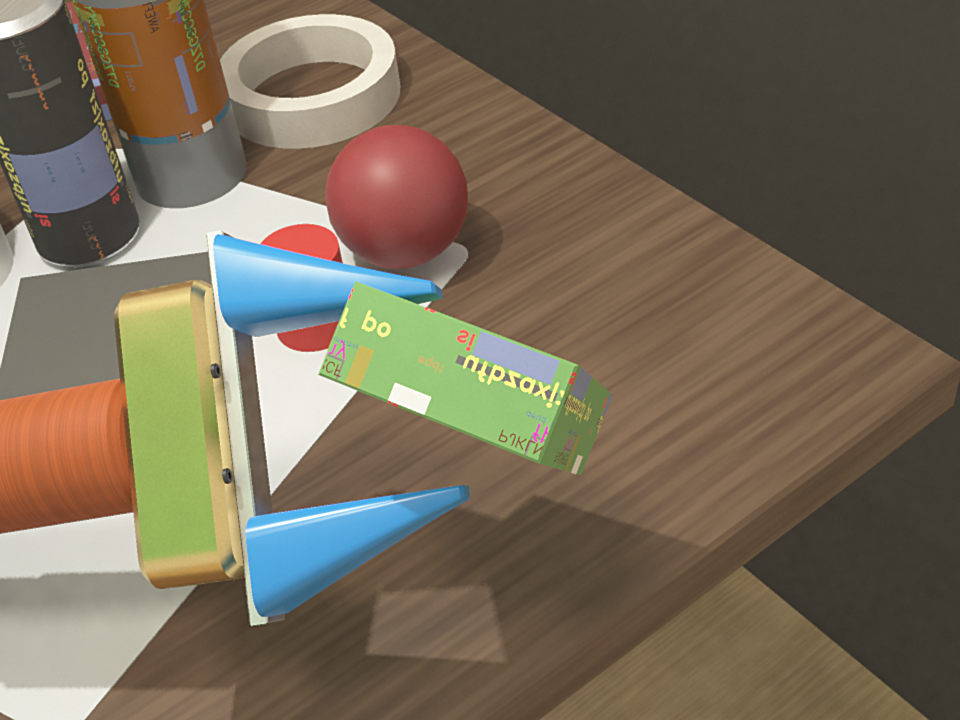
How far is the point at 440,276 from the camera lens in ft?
2.032

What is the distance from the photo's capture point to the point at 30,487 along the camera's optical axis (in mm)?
422

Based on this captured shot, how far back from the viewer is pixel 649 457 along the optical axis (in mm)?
527

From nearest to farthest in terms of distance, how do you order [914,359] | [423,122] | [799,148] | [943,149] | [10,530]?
[10,530], [914,359], [423,122], [943,149], [799,148]

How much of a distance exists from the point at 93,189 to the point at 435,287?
27.1 centimetres

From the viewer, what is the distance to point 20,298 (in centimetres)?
62.9

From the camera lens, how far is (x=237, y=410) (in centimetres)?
42.2

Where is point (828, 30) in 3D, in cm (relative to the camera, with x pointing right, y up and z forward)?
(21.4, 20.3, 80.3)

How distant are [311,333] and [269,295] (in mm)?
165

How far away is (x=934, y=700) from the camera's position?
107.2 cm

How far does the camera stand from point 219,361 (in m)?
0.425

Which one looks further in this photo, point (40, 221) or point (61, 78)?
point (40, 221)

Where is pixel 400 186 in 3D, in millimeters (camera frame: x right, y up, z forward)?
(-35, 77, 578)

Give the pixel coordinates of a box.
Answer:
(467, 379)

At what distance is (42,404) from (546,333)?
0.771ft

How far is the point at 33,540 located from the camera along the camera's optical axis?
0.524 meters

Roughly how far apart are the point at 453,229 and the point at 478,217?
53mm

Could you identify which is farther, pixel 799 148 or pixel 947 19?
pixel 799 148
